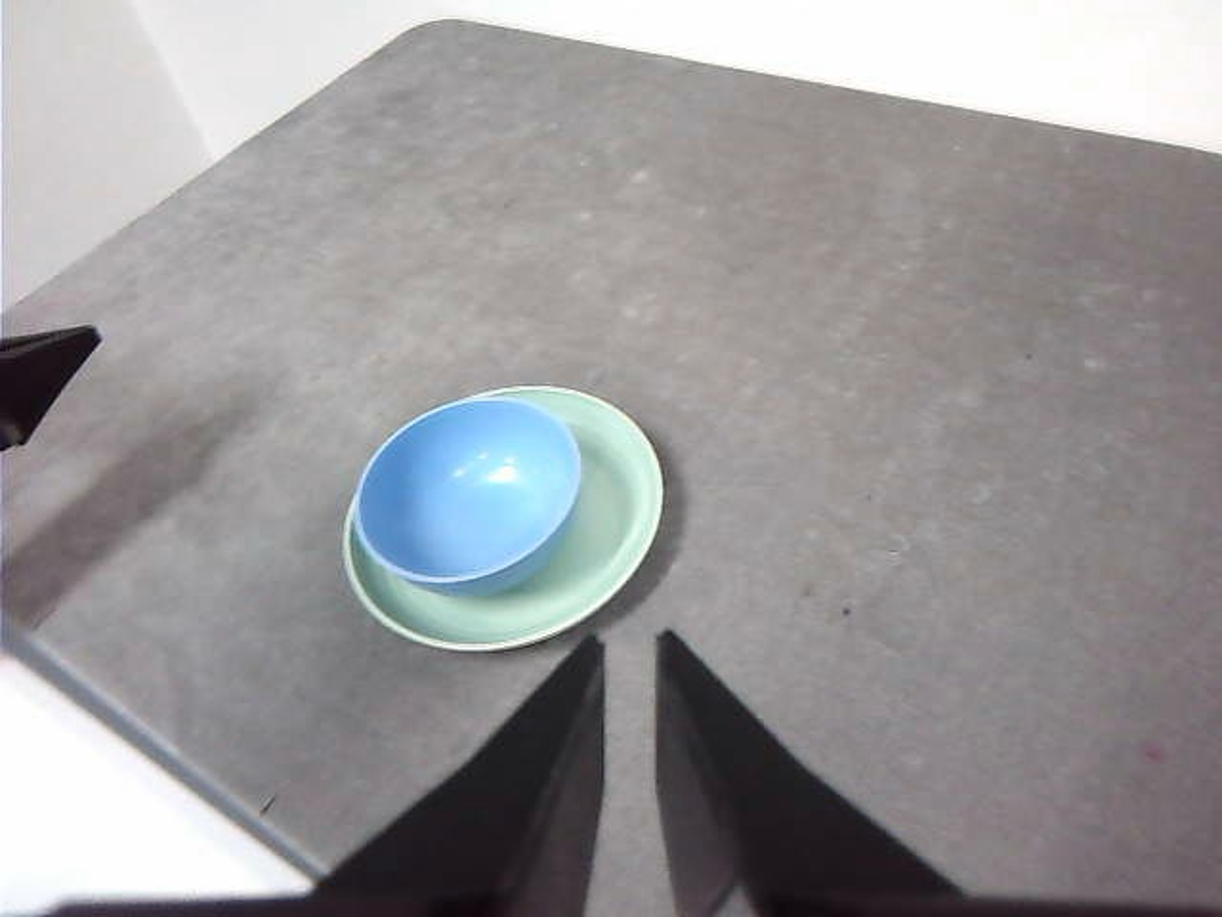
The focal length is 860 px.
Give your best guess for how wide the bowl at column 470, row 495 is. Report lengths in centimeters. I'd estimate 12.9 cm.
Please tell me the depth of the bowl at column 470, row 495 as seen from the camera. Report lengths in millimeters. Close to 556 mm.
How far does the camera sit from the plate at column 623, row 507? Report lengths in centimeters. About 54.5 cm from the camera.
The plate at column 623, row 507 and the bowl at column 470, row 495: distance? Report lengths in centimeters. My estimate is 10.0 cm.
